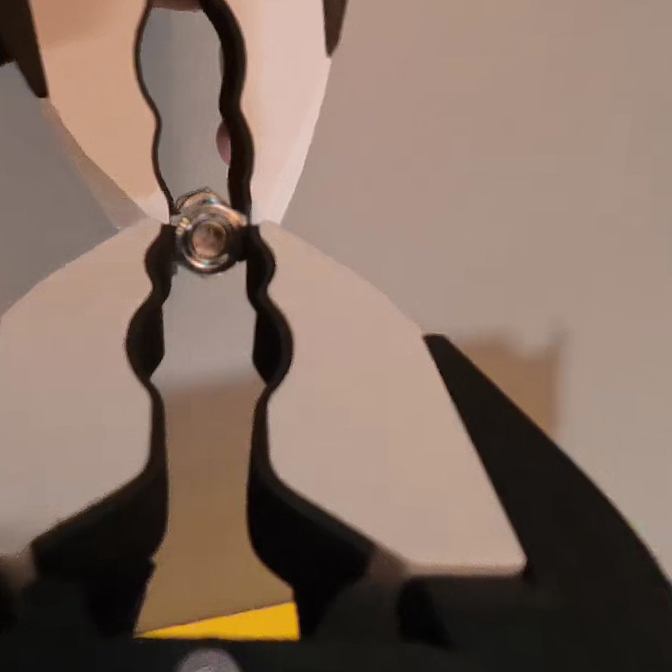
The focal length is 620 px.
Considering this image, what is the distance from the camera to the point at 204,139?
0.850 feet

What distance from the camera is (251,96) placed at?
143 millimetres

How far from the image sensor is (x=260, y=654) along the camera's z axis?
0.06m

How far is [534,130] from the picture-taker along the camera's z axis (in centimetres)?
32.2

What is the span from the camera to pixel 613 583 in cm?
7.4

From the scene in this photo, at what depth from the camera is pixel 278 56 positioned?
0.466ft

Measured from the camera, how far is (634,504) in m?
0.45
